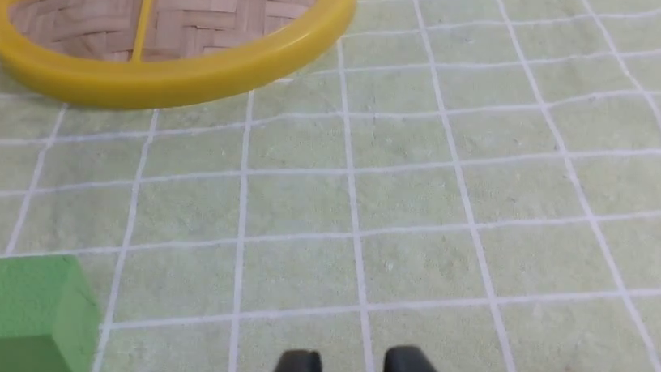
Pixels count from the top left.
Compute the depth difference, the spot at pixel (x=76, y=159) minus the spot at pixel (x=14, y=291). Answer in cm. -> About 10.8 cm
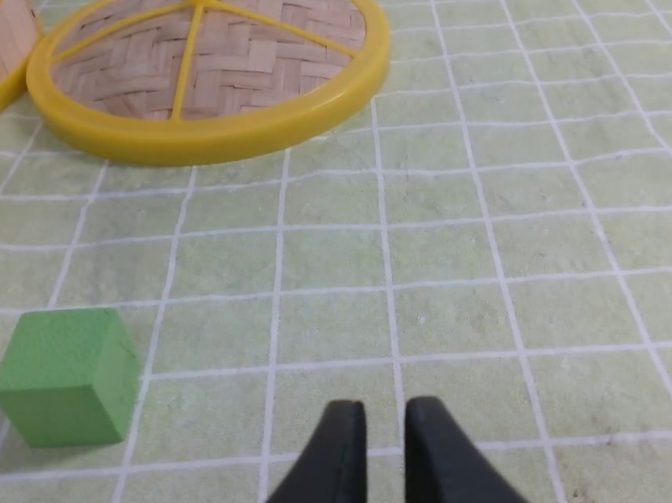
Compute the depth difference, the spot at pixel (x=567, y=69) minus the spot at pixel (x=615, y=476). Answer in cm. -> About 19.8 cm
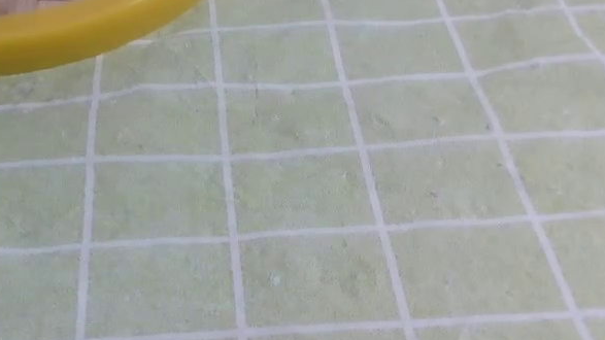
Compute the depth difference, the spot at pixel (x=362, y=170) minus the spot at pixel (x=577, y=312). Answer in cm. -> About 4.6 cm
